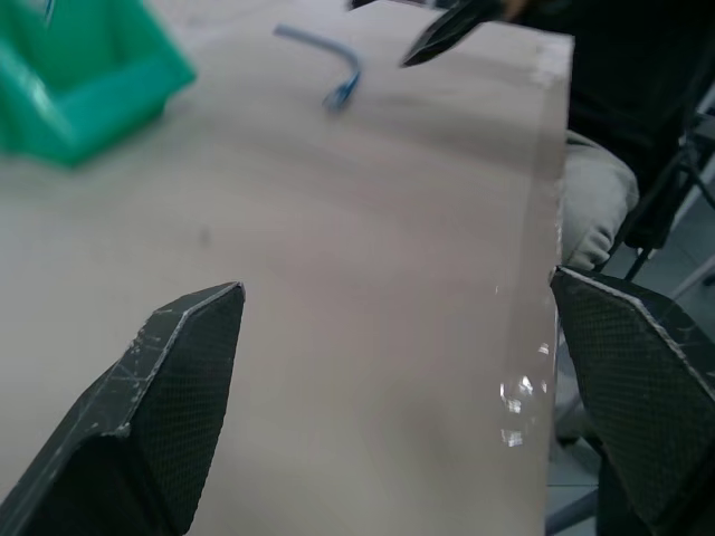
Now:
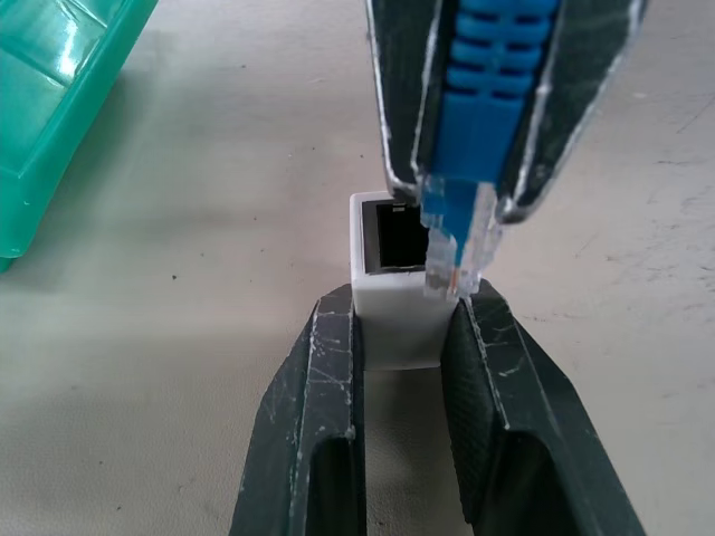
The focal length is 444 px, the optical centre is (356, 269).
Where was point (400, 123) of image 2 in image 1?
moved
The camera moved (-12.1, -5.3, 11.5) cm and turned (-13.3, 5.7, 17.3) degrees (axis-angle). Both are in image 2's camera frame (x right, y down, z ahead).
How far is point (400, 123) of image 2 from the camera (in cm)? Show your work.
Same point in image 1: it moved, so can't triangulate
Estimated depth ≈ 5.2 cm
